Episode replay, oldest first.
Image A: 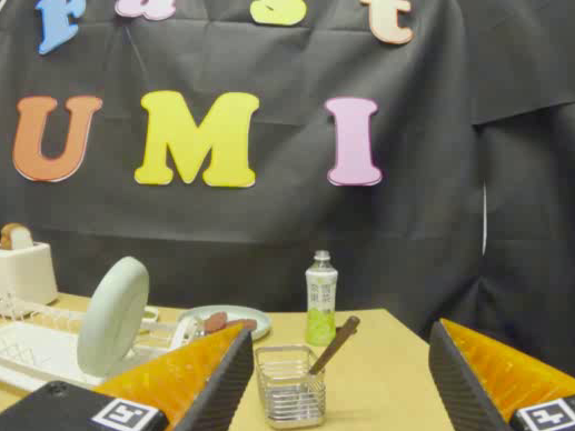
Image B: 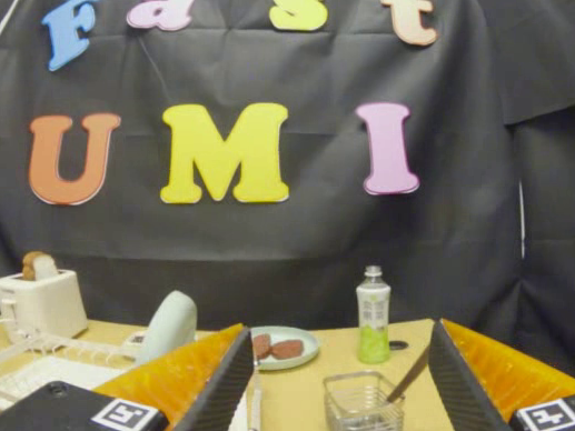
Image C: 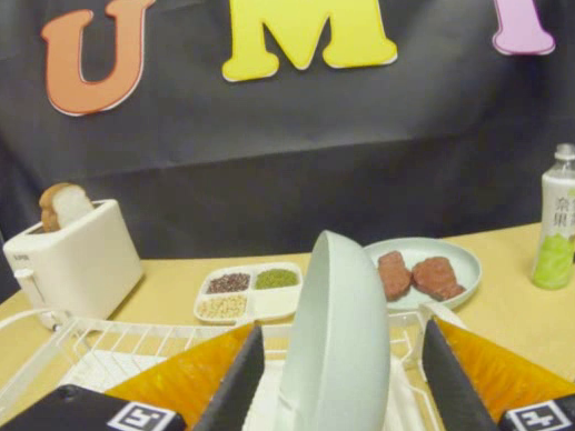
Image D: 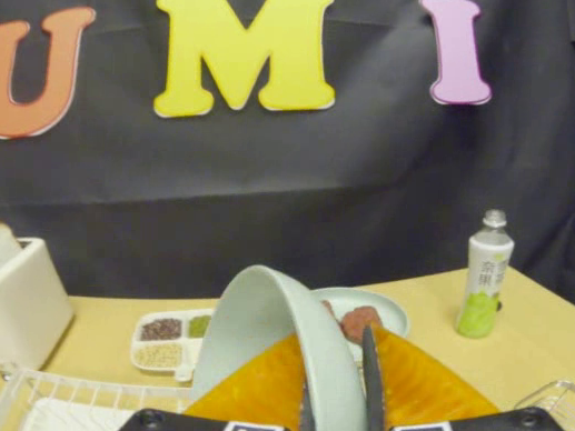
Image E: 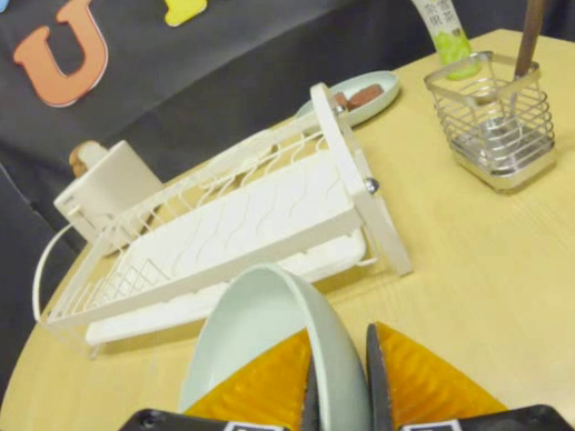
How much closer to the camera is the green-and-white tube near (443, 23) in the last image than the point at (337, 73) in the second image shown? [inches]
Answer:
22.4 inches
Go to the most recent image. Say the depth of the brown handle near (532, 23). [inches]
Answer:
7.3 inches
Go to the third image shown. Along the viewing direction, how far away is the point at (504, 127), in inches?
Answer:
24.4 inches
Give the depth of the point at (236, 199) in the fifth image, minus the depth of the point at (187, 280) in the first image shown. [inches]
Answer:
-17.7 inches
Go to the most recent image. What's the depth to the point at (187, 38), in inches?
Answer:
29.2 inches
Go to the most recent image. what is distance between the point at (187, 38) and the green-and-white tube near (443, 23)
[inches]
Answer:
23.5 inches
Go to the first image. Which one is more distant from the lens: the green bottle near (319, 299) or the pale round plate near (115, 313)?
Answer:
the green bottle
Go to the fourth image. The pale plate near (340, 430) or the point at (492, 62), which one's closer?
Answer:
the pale plate near (340, 430)
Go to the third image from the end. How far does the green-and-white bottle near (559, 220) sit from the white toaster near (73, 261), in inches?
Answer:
25.4 inches
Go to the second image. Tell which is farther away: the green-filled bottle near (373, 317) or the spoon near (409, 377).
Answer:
the green-filled bottle
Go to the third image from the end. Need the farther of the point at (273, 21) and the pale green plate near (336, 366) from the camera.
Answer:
the point at (273, 21)
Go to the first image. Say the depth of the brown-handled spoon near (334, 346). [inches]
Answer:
14.7 inches
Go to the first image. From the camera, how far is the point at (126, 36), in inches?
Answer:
37.2 inches
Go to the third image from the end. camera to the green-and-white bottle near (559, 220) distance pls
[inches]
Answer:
13.9 inches
